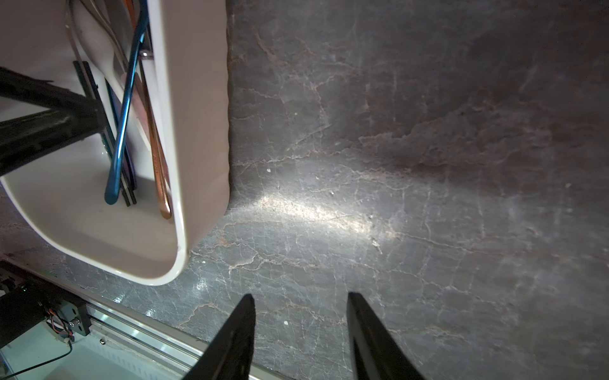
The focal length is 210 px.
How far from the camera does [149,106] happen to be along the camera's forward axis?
15.8 cm

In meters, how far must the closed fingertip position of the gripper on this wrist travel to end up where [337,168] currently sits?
0.09

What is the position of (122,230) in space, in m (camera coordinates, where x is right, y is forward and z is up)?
(-0.150, 0.180, -0.034)

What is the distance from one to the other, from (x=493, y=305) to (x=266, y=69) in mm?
218

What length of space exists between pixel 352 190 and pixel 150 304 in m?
0.30

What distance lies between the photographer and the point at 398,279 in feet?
0.54

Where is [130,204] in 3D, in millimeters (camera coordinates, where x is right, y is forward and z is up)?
(-163, 204, -15)

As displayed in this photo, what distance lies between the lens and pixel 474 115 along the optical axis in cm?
11.8

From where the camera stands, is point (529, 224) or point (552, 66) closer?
point (552, 66)

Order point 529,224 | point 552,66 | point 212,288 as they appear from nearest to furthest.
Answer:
point 552,66
point 529,224
point 212,288

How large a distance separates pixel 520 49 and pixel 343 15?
0.297 ft

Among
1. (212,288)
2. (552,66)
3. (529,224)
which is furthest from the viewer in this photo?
(212,288)

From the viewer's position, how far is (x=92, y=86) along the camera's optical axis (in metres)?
0.17

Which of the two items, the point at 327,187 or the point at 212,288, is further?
the point at 212,288

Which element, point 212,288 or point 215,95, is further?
point 212,288

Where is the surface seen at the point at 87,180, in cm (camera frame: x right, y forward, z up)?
(-20.3, 20.3, 0.6)

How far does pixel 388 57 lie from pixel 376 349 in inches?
5.15

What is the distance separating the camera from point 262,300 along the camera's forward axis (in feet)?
0.70

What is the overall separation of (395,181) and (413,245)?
47 mm

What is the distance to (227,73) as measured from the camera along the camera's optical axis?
14.5 cm

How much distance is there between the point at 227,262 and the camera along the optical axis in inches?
8.33

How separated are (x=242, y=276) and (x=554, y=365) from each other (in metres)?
0.25

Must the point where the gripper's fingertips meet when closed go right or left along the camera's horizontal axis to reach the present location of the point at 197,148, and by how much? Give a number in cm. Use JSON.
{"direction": "left", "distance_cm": 5.9}

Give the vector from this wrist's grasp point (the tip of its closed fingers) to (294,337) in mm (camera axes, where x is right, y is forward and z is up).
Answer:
(-8, 123, -93)

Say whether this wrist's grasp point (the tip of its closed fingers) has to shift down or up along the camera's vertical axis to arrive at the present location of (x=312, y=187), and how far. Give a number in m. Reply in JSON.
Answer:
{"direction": "up", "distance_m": 0.051}

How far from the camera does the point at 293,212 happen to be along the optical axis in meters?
0.17

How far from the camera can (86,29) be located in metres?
0.16
